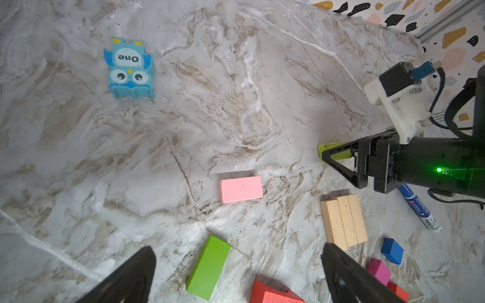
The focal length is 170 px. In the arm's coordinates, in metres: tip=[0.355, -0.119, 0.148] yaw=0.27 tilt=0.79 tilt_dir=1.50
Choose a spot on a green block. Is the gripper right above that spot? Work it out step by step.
Green block: pixel (202, 279)
Going straight down, the gripper lands at: (202, 230)
Error right in the picture ≈ 0.001 m
Error up in the picture ≈ -0.049 m
Picture right, in the arm's axes = (cos(yaw), sin(yaw)) = (cos(0.27), sin(0.27)) = (0.964, 0.267)
Picture up, in the arm's axes = (-sin(yaw), cos(yaw)) = (-0.267, 0.964)
Move = error right × picture right + error up × picture up = 0.001 × (0.964, 0.267) + (-0.049) × (-0.267, 0.964) = (0.014, -0.047) m
New position = tip + move = (0.355, -0.119) + (0.014, -0.047) = (0.369, -0.166) m
Length of the move = √(0.014² + (-0.047)²) = 0.049 m
Lined up (within 0.02 m)? 0.049 ≥ 0.02, so no
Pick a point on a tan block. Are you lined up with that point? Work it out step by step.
Tan block: pixel (359, 225)
Going straight down, the gripper lands at: (202, 230)
Error right in the picture ≈ 0.264 m
Error up in the picture ≈ -0.002 m
Picture right, in the arm's axes = (cos(yaw), sin(yaw)) = (cos(0.27), sin(0.27)) = (0.964, 0.267)
Picture up, in the arm's axes = (-sin(yaw), cos(yaw)) = (-0.267, 0.964)
Move = error right × picture right + error up × picture up = 0.264 × (0.964, 0.267) + (-0.002) × (-0.267, 0.964) = (0.255, 0.069) m
New position = tip + move = (0.355, -0.119) + (0.255, 0.069) = (0.610, -0.050) m
Length of the move = √(0.255² + 0.069²) = 0.264 m
Lined up (within 0.02 m)? 0.264 ≥ 0.02, so no
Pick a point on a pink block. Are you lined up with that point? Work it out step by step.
Pink block: pixel (241, 188)
Going straight down, the gripper lands at: (202, 230)
Error right in the picture ≈ 0.048 m
Error up in the picture ≈ 0.050 m
Picture right, in the arm's axes = (cos(yaw), sin(yaw)) = (cos(0.27), sin(0.27)) = (0.964, 0.267)
Picture up, in the arm's axes = (-sin(yaw), cos(yaw)) = (-0.267, 0.964)
Move = error right × picture right + error up × picture up = 0.048 × (0.964, 0.267) + 0.050 × (-0.267, 0.964) = (0.033, 0.061) m
New position = tip + move = (0.355, -0.119) + (0.033, 0.061) = (0.388, -0.058) m
Length of the move = √(0.033² + 0.061²) = 0.069 m
Lined up (within 0.02 m)? 0.069 ≥ 0.02, so no
